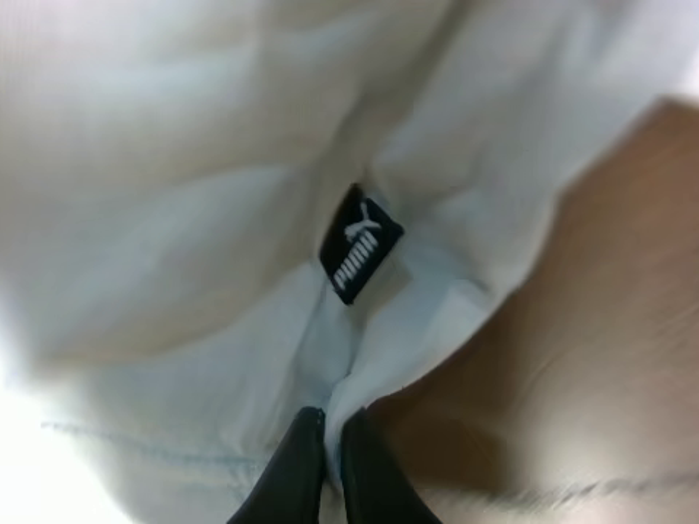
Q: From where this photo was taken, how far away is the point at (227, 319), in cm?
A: 9.7 centimeters.
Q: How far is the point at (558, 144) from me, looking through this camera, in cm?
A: 8.6 centimeters.
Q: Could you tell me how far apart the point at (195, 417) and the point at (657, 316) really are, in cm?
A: 9.2 centimeters.
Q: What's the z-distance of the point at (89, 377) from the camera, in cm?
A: 10.1 centimeters.
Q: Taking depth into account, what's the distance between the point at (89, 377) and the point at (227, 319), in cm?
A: 3.5 centimeters.
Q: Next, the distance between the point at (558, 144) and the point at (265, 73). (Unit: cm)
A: 5.6 centimeters.
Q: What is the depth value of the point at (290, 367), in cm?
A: 9.4 centimeters.
